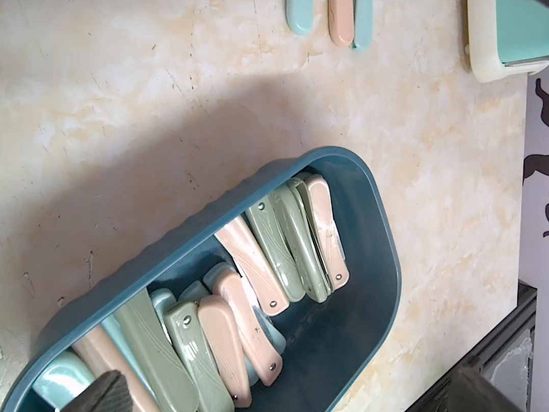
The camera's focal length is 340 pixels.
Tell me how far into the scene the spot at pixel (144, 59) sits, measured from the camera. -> Roughly 205 mm from the viewpoint.
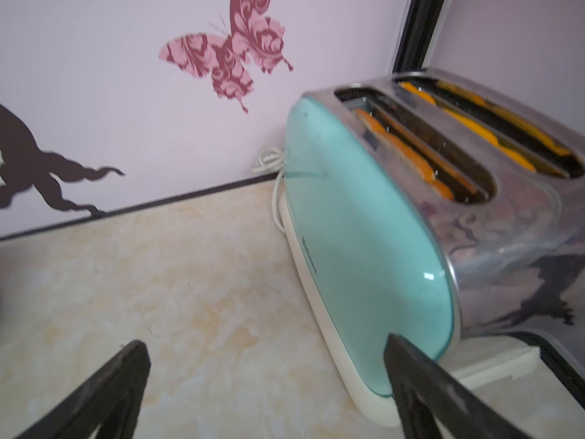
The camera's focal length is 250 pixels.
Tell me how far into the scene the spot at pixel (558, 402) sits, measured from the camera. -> Roughly 259 mm from the viewpoint.
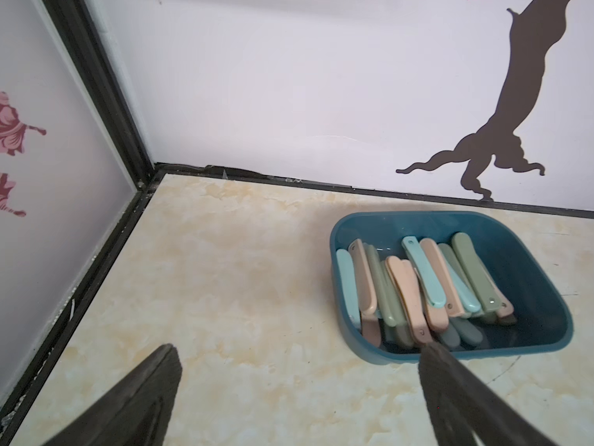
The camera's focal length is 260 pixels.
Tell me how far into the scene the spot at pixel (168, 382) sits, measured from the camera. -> Roughly 98 mm from the viewpoint.
